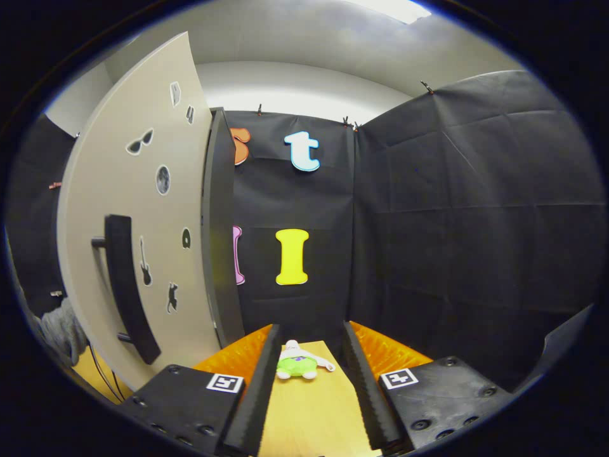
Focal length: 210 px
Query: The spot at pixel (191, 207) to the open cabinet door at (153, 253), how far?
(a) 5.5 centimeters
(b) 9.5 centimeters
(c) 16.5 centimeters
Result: c
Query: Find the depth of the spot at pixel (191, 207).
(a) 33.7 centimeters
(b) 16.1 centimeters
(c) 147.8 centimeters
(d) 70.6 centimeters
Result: a
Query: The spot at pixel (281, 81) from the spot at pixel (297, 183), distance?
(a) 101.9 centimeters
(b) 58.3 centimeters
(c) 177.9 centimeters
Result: a
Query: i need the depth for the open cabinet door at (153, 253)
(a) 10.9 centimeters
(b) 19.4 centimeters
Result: b
